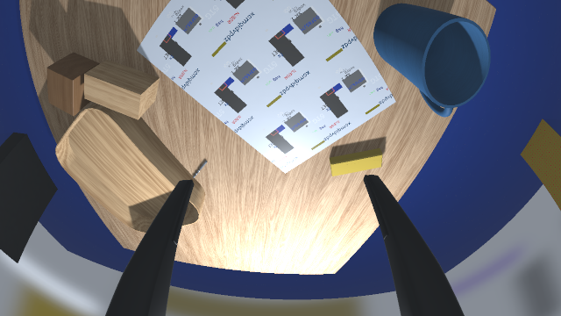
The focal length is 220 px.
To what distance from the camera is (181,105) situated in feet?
0.947

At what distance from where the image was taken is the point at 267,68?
0.849ft

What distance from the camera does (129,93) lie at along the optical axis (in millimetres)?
217

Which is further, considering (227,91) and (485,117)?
(485,117)

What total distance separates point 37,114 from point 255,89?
2.237m

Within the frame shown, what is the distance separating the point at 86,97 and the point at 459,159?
2.111 meters

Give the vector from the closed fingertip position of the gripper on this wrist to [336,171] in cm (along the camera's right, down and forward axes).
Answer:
(9.0, 1.0, 23.5)

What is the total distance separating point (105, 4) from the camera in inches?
7.06

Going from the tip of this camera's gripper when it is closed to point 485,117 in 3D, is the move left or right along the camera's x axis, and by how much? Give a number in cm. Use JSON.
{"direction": "right", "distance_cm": 153.9}

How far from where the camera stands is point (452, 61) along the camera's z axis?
0.608ft

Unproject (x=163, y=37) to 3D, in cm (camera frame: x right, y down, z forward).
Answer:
(-14.5, -14.9, 22.4)

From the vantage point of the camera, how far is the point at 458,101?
16.6 centimetres

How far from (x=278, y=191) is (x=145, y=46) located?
0.321 meters

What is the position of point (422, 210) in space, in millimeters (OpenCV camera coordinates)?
(1410, 516, 1874)

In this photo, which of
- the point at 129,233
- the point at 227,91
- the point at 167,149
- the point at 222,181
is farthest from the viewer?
the point at 129,233

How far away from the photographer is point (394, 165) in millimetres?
367

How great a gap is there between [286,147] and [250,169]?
7.6cm

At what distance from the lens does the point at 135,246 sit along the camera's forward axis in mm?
611

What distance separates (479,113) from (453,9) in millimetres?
1554

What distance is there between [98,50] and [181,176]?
0.803 ft

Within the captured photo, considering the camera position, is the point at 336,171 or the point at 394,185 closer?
the point at 336,171

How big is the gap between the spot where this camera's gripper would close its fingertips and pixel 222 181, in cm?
29.3

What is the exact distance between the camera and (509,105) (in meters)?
1.072

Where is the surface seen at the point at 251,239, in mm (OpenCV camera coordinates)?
(-73, 200, 527)

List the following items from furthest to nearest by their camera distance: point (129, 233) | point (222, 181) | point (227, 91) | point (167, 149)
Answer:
point (129, 233) → point (222, 181) → point (167, 149) → point (227, 91)

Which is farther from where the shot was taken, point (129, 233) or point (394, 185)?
point (129, 233)

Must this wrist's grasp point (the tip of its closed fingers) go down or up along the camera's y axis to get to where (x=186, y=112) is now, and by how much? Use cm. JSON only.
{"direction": "up", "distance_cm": 7.7}
